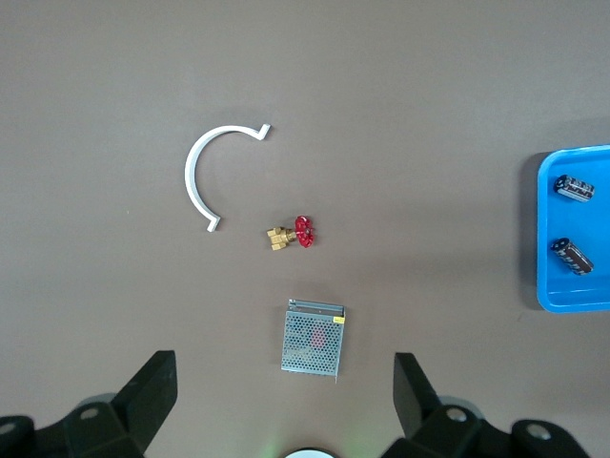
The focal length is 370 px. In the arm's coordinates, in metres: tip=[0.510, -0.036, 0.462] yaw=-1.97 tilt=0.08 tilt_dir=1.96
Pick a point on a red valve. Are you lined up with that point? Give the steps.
Red valve: at (303, 228)
Spot straight below the gripper: (317, 229)
Offset right in the picture ≈ -0.021 m
Offset up in the picture ≈ 0.009 m
Picture right, in the arm's axes = (cos(yaw), sin(yaw)) = (cos(-1.97), sin(-1.97)) = (-0.389, -0.921)
Picture up, in the arm's axes = (-sin(yaw), cos(yaw)) = (0.921, -0.389)
Move = offset right * picture right + offset up * picture up = -0.021 * (-0.389, -0.921) + 0.009 * (0.921, -0.389) = (0.016, 0.016) m
New position = tip + move = (0.510, -0.036) + (0.016, 0.016) = (0.526, -0.020) m
Distance to move = sqrt(0.016^2 + 0.016^2) = 0.023 m
Lined up (within 0.02 m)? 0.023 >= 0.02, so no
